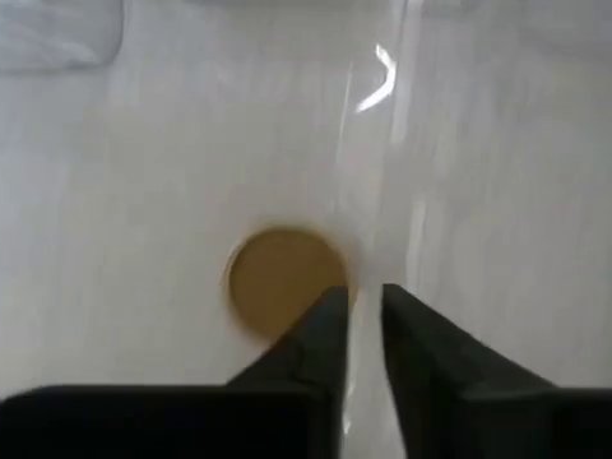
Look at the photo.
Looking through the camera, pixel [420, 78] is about 0.29 m away.
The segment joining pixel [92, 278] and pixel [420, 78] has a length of 0.27 m.
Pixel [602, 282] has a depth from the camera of 0.28 m.
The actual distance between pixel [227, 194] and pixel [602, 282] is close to 0.27 m.
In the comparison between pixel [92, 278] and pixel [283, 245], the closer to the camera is pixel [283, 245].
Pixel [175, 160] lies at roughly 0.29 m from the camera.
